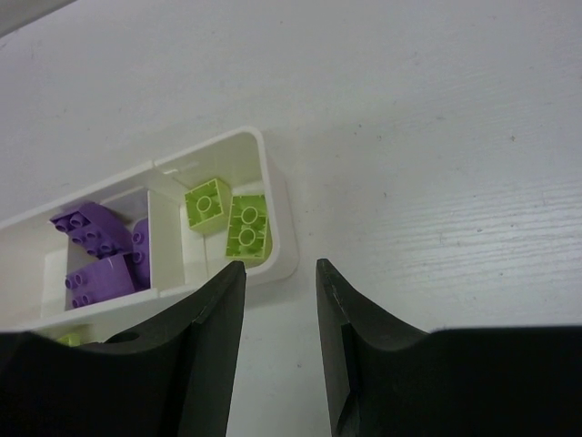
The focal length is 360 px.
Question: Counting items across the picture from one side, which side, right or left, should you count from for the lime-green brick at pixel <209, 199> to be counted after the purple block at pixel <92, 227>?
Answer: Left

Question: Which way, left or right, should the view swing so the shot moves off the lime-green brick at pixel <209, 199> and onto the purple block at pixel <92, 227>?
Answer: Left

